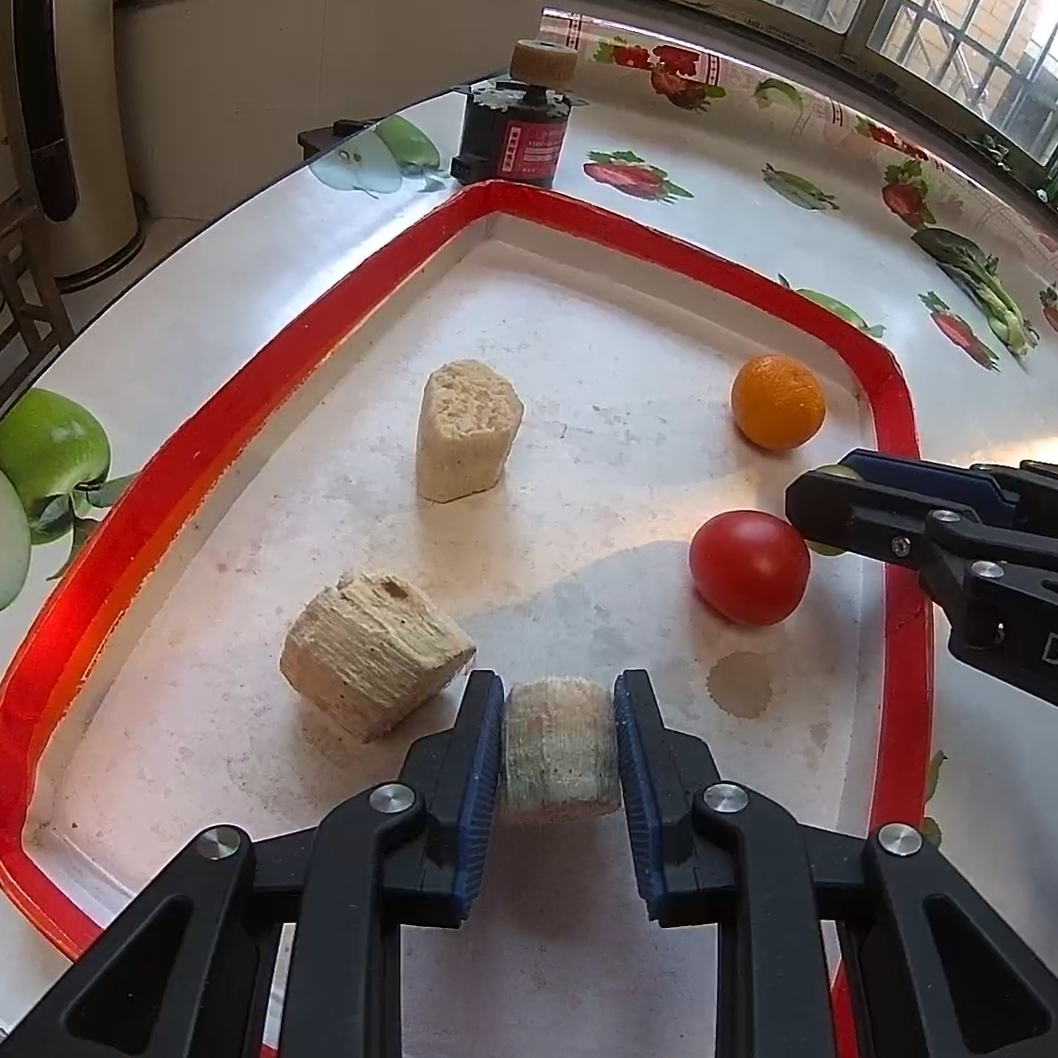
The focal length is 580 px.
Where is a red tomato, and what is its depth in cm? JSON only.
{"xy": [750, 563], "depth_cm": 14.3}
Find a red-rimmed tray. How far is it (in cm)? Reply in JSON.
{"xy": [226, 415], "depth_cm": 13.6}
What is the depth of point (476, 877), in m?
0.073
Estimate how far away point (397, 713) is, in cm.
11.0
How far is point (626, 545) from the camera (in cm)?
16.8
